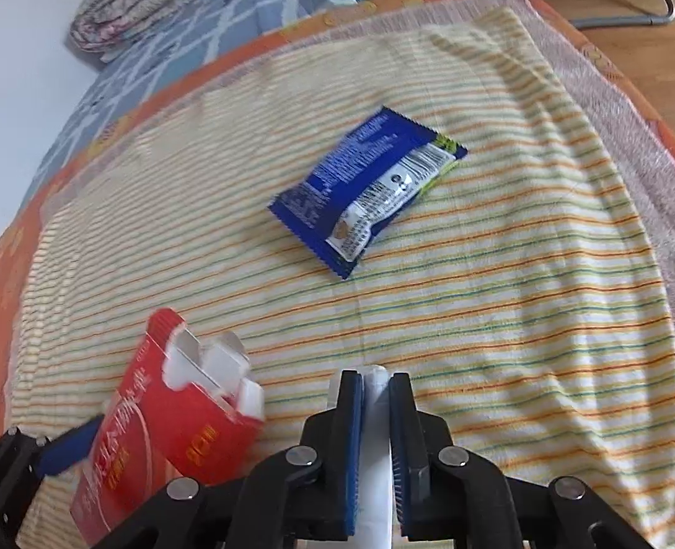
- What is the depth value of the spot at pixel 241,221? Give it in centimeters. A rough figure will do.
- 24 cm
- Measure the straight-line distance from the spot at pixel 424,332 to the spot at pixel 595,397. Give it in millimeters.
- 84 mm
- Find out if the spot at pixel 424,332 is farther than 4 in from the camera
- Yes
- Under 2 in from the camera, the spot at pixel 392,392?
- No
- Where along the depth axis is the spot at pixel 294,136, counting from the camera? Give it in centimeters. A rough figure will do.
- 26 cm
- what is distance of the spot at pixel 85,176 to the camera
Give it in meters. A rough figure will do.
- 0.41 m
